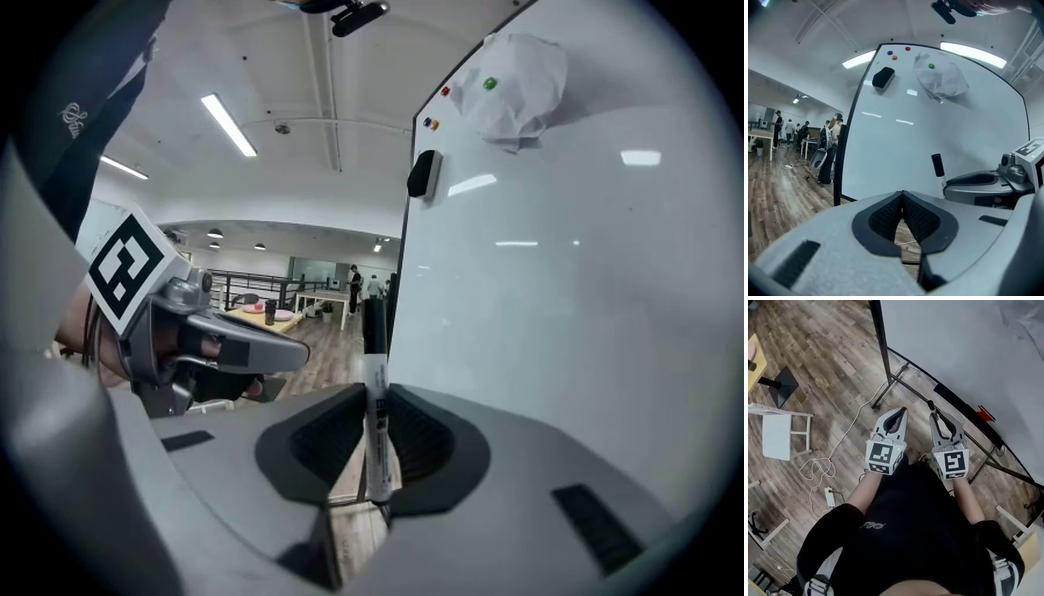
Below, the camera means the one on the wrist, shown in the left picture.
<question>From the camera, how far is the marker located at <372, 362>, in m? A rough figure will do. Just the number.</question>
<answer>0.1</answer>
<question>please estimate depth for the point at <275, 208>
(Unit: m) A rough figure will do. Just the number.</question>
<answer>2.8</answer>
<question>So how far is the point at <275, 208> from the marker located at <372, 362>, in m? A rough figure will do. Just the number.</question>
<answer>3.7</answer>
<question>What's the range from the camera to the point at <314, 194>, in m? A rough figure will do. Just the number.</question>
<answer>2.9</answer>
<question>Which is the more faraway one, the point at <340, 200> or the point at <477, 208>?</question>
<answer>point at <340, 200></answer>
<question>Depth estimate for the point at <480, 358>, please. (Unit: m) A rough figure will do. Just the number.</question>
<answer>0.2</answer>
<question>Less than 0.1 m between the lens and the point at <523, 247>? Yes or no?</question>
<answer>No.</answer>
